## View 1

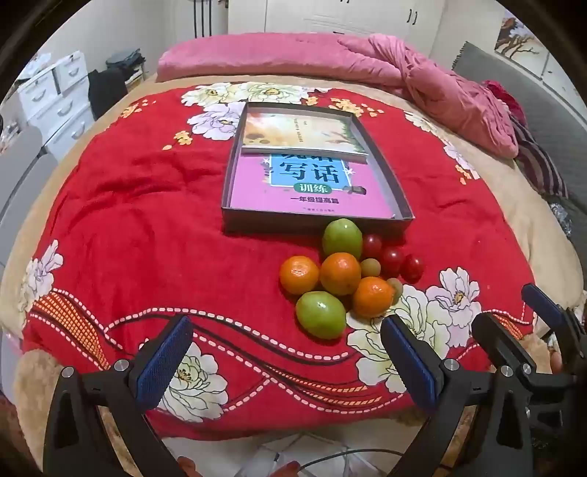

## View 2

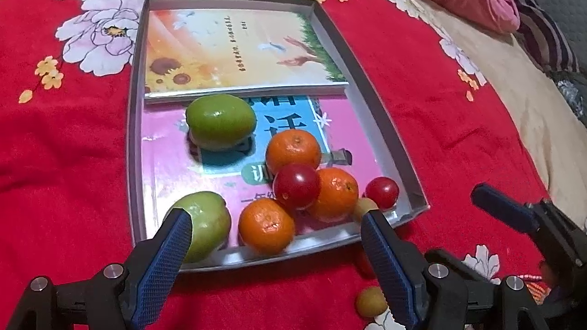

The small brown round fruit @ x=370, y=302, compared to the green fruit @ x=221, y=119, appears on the right side in the image.
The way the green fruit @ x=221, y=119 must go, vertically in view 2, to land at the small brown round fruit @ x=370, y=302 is down.
